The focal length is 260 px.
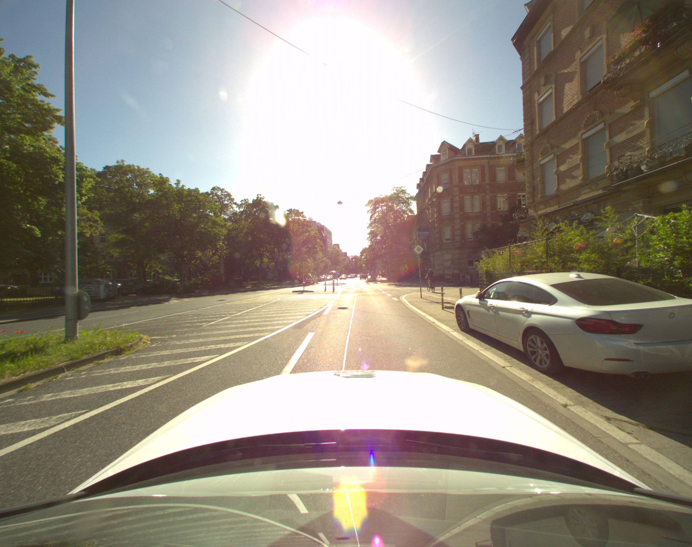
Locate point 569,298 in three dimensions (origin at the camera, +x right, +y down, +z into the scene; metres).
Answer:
(3.08, 0.36, 3.64)

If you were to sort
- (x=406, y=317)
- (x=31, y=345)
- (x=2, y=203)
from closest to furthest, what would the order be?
(x=31, y=345) → (x=406, y=317) → (x=2, y=203)

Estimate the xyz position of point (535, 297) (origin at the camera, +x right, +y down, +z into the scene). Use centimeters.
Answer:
(300, 40, 421)

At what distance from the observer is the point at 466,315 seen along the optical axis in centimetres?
642

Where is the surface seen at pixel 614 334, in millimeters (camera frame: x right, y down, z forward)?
(3134, 730, 3080)

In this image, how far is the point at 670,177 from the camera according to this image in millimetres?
8688

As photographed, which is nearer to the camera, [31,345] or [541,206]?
[31,345]

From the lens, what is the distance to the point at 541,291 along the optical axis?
4.13 meters

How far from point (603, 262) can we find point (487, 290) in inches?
210

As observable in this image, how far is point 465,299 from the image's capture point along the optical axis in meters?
6.51

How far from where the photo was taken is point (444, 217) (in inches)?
1346

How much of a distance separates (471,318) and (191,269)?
39654 millimetres

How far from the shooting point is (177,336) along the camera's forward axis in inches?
248

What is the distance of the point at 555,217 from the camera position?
1381 centimetres

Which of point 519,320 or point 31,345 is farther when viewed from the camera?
point 31,345

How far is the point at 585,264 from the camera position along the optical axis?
27.8 ft

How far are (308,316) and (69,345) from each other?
18.8ft

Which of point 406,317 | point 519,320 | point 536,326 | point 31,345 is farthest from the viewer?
point 406,317

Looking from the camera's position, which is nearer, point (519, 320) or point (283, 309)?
point (519, 320)

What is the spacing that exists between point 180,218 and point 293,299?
61.1 feet

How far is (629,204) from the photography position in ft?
33.0

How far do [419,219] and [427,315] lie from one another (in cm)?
4179

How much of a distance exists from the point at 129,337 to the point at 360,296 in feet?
42.6
